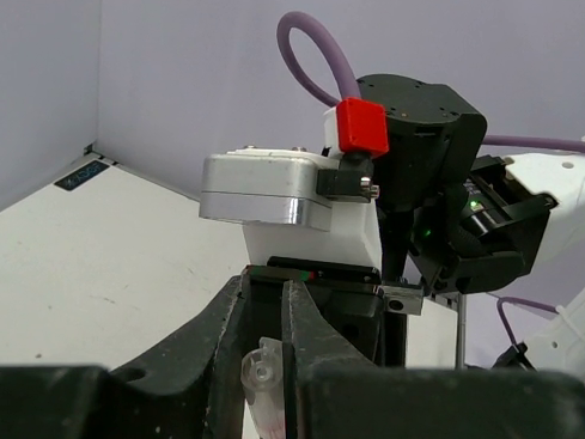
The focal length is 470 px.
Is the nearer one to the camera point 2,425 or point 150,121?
point 2,425

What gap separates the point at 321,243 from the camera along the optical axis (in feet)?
0.613

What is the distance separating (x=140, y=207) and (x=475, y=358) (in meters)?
0.561

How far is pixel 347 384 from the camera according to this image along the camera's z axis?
34 mm

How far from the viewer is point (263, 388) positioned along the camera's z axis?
4.45 inches

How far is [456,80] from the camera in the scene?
0.669 meters

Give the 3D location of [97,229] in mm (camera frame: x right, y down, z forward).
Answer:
(-283, 14, 676)

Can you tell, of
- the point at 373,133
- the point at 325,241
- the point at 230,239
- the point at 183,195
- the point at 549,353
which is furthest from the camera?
the point at 183,195

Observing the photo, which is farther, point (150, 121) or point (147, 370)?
point (150, 121)

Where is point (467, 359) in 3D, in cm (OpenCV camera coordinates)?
(25.6, 20.6, 68.3)

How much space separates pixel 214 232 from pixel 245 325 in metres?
0.630

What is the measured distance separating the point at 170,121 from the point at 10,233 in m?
0.345

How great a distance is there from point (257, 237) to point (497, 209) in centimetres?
15.8

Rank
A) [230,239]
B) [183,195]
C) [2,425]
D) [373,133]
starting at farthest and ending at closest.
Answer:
[183,195] → [230,239] → [373,133] → [2,425]

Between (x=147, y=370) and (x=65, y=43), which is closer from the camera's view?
(x=147, y=370)

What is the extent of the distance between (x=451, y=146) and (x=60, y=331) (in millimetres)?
481

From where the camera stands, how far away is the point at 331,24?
687 mm

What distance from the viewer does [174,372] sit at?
7.5 centimetres

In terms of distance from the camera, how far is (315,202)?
0.530ft

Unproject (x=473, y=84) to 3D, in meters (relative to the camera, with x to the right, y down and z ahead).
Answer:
(0.252, -0.188, 0.664)

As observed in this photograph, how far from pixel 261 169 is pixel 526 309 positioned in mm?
808

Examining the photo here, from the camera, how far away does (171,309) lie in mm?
601

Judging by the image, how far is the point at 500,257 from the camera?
0.273 m
